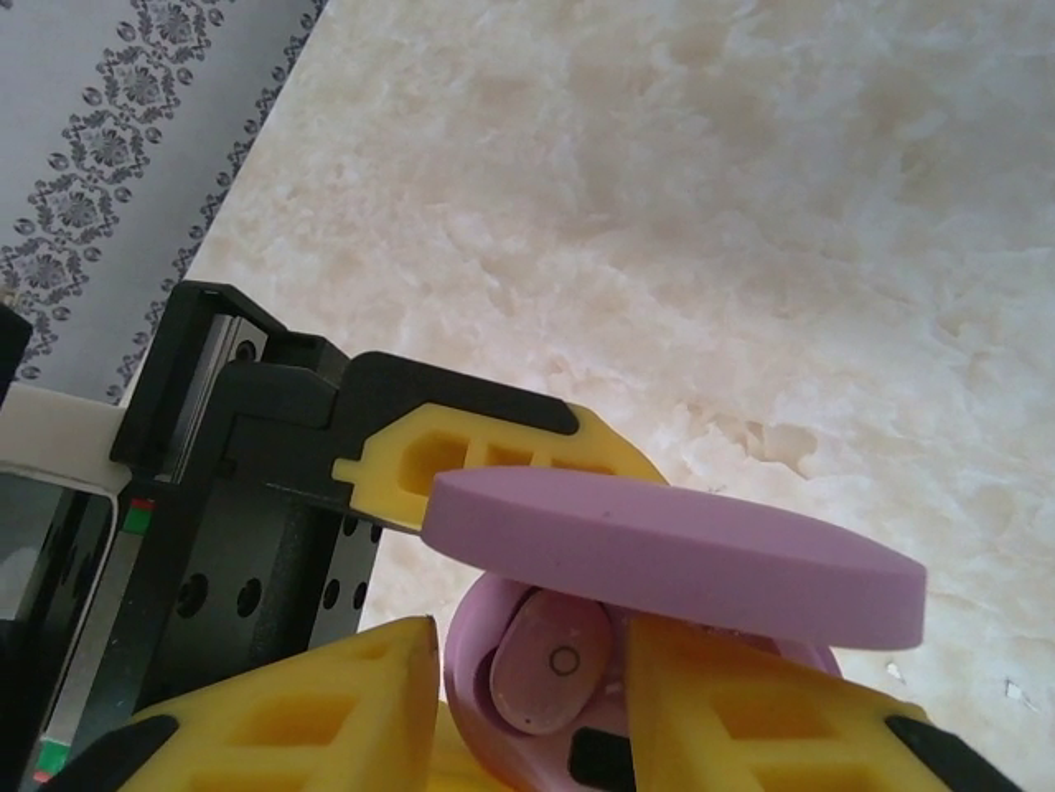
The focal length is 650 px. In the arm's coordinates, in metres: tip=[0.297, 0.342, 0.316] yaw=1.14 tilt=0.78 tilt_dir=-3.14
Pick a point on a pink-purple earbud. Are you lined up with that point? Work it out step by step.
Pink-purple earbud: at (553, 665)
Going straight down, the gripper lands at: (534, 647)
Error right in the picture ≈ 0.002 m
Error up in the picture ≈ -0.002 m
Picture right, in the arm's axes = (cos(yaw), sin(yaw)) = (cos(1.14), sin(1.14)) = (0.418, 0.909)
Picture up, in the arm's axes = (-sin(yaw), cos(yaw)) = (-0.909, 0.418)
Move = error right × picture right + error up × picture up = 0.002 × (0.418, 0.909) + (-0.002) × (-0.909, 0.418) = (0.003, 0.001) m
Target = tip + move = (0.297, 0.342) + (0.003, 0.001) = (0.300, 0.343) m
Distance to move = √(0.003² + 0.001²) = 0.003 m
Lined up (within 0.02 m)? 0.003 < 0.02, so yes
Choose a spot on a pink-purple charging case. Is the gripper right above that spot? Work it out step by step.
Pink-purple charging case: at (468, 654)
Going straight down, the gripper lands at: (534, 647)
Error right in the picture ≈ -0.012 m
Error up in the picture ≈ -0.001 m
Picture right, in the arm's axes = (cos(yaw), sin(yaw)) = (cos(1.14), sin(1.14)) = (0.418, 0.909)
Picture up, in the arm's axes = (-sin(yaw), cos(yaw)) = (-0.909, 0.418)
Move = error right × picture right + error up × picture up = -0.012 × (0.418, 0.909) + (-0.001) × (-0.909, 0.418) = (-0.004, -0.011) m
Target = tip + move = (0.297, 0.342) + (-0.004, -0.011) = (0.293, 0.331) m
Distance to move = √((-0.004)² + (-0.011)²) = 0.012 m
Lined up (within 0.02 m)? 0.012 < 0.02, so yes
